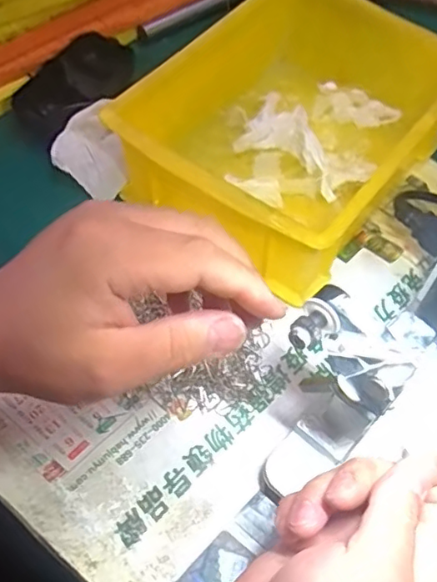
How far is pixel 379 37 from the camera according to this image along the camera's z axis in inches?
19.45

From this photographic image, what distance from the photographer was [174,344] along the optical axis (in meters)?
0.240

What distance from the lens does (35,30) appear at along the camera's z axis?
51.3cm

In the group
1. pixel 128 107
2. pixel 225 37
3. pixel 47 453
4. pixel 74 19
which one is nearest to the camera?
pixel 47 453

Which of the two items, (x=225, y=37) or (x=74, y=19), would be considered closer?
(x=225, y=37)

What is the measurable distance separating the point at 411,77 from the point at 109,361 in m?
0.379

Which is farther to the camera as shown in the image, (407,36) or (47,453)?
(407,36)

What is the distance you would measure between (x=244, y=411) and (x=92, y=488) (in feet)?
0.350

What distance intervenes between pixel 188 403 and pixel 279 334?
0.082 meters

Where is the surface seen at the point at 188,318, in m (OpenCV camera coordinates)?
(-0.012, 0.014, 0.244)

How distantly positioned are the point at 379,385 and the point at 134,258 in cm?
10.9

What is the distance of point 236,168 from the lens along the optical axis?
48.2cm

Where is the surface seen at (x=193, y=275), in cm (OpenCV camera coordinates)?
(-1.0, -0.3, 23.6)

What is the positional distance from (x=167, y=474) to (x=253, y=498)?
0.180 feet

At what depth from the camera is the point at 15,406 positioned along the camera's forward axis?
0.357 meters

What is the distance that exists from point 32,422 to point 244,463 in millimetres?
135

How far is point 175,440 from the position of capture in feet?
1.145

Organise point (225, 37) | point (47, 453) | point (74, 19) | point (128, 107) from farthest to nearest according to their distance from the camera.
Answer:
point (74, 19), point (225, 37), point (128, 107), point (47, 453)

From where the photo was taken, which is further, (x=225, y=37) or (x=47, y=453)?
(x=225, y=37)

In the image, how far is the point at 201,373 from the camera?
370 millimetres

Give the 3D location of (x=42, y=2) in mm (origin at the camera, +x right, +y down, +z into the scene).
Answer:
(-132, -209, 504)

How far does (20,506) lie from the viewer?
1.046 feet

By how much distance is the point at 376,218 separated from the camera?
0.473 metres
